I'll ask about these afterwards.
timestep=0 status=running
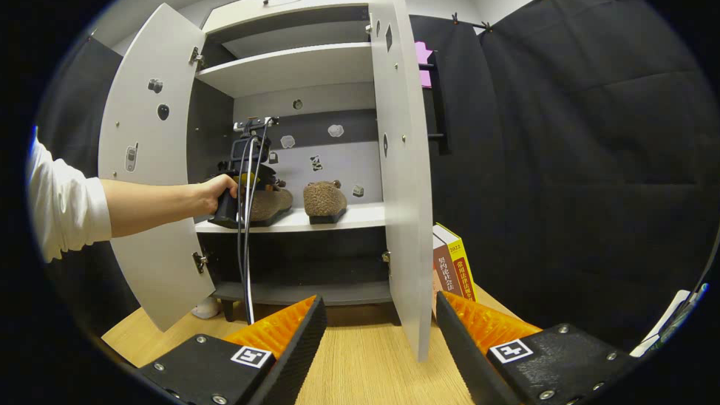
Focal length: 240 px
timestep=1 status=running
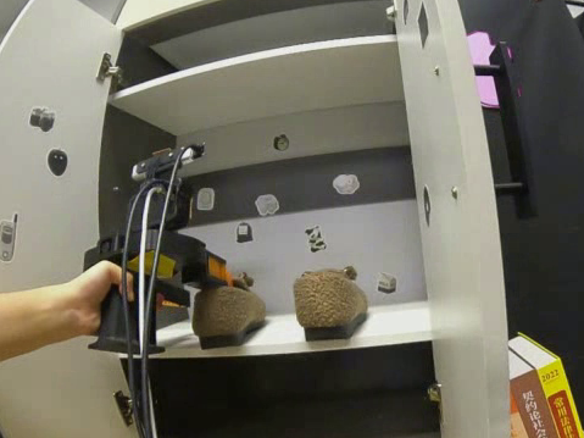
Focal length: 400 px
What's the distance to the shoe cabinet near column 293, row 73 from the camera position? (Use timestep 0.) 56.2 centimeters
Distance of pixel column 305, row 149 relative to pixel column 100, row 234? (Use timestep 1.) 42.8 centimeters
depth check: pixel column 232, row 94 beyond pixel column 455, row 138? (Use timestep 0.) nope
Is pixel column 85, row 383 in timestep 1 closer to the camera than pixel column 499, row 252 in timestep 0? yep
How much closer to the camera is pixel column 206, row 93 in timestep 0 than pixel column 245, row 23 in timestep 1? 15.0 centimeters
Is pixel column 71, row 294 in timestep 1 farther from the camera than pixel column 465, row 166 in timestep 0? nope
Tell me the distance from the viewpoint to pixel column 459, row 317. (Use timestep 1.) 23.5 centimeters
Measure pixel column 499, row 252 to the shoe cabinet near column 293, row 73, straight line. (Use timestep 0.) 108.8 centimeters
